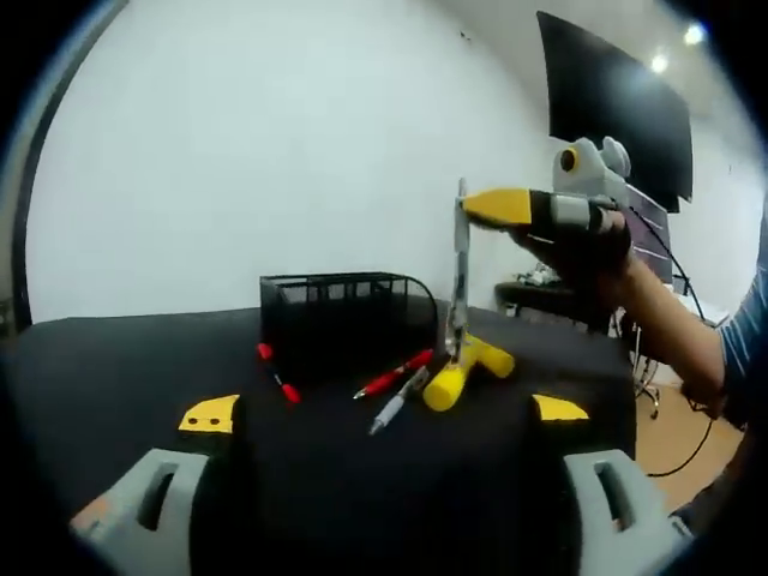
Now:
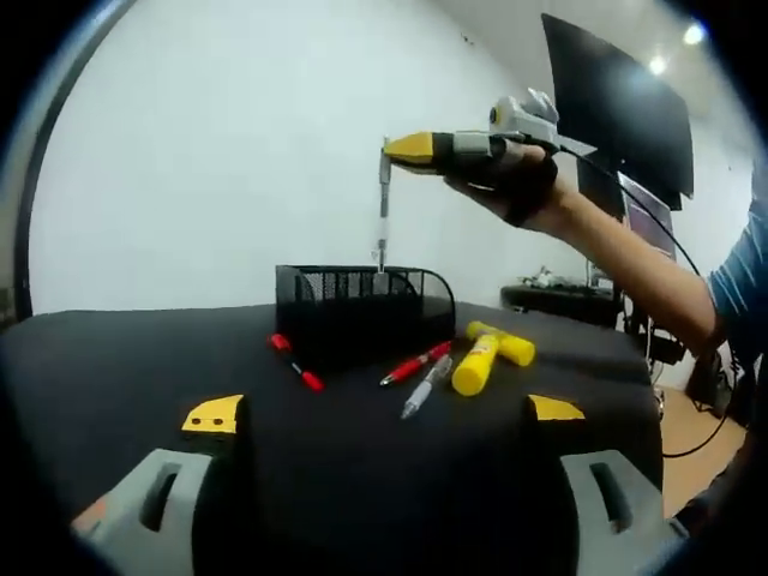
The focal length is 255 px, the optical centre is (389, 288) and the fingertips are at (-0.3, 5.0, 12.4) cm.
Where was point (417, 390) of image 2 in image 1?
[388, 405]
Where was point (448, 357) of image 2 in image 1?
[425, 368]
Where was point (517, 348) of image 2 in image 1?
[497, 360]
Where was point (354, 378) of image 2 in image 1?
[332, 390]
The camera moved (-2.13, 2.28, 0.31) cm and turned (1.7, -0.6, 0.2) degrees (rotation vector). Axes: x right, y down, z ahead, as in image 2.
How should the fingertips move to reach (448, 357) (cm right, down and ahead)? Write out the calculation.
Same point in image 1: (425, 368)
Lens distortion: small
Corrected for the turn = (425, 368) rotated by (-1.7, 0.6, -0.2) degrees = (428, 376)
Disparity in x = 428 - 448 = -20 px
Pixels from centre = 428 - 389 = 39 px
Depth = (focal length × move right - pixels from centre × move ahead) / disparity = (255 × (-2.13) - 39 × 0.31) / (-20) = (-543.15 - 12.09) / (-20) = -555.24 / (-20) = 27.8 cm
Right of the camera ≈ 6.7 cm
Down from the camera ≈ 7.9 cm
Offset = (right, down, depth) - fingertips = (6.7, 7.9, 27.8) - (-0.3, 5.0, 12.4) = (7.0, 2.9, 15.4) cm
Between the fingers? no
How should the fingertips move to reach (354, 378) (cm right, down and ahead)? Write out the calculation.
Same point in image 1: (332, 390)
Lens distortion: too large to triangulate
Estimated depth ≈ 22.8 cm
Right of the camera ≈ -3.3 cm
Down from the camera ≈ 8.5 cm
Offset = (right, down, depth) - fingertips = (-3.3, 8.5, 22.8) - (-0.3, 5.0, 12.4) = (-3.0, 3.5, 10.4) cm
Between the fingers? no
